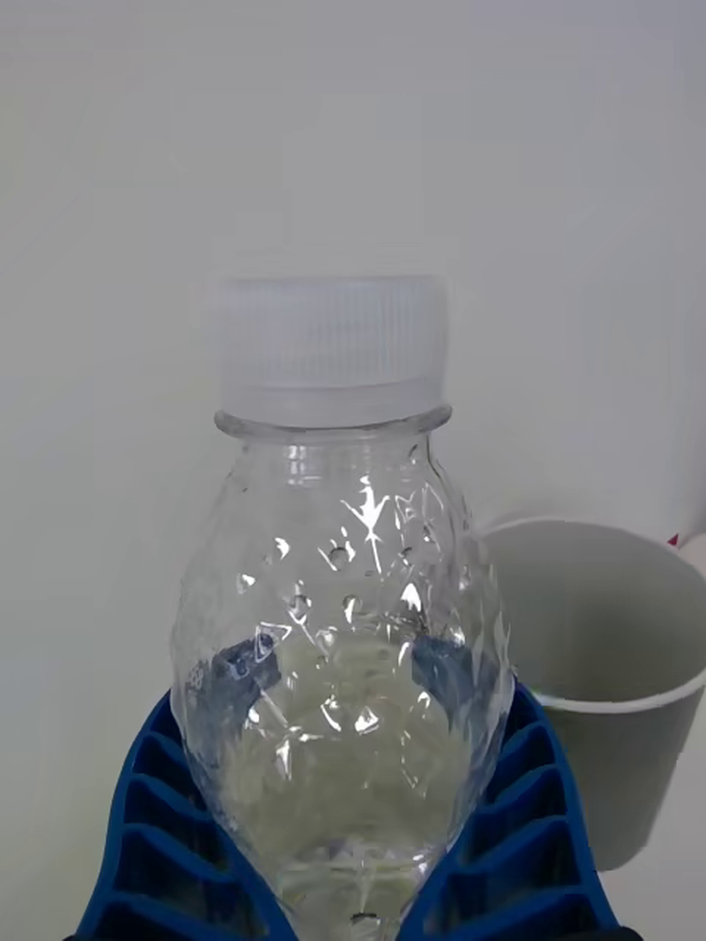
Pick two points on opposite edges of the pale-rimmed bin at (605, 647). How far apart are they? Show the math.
Real size ≈ 24.8 cm
Opposite edges: (586, 523), (655, 823)
Apparent size = √((655 - 586)² + (823 - 523)²) = 308 px
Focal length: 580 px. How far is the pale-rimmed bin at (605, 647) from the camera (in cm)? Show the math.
Distance = focal length · real size / apparent size = 580 · 24.8 / 308 = 46.7 cm
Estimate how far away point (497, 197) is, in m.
0.42
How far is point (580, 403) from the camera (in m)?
0.53
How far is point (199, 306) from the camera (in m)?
0.31
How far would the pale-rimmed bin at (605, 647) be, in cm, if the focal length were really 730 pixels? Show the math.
Distance = focal length · real size / apparent size = 730 · 24.8 / 308 = 58.8 cm
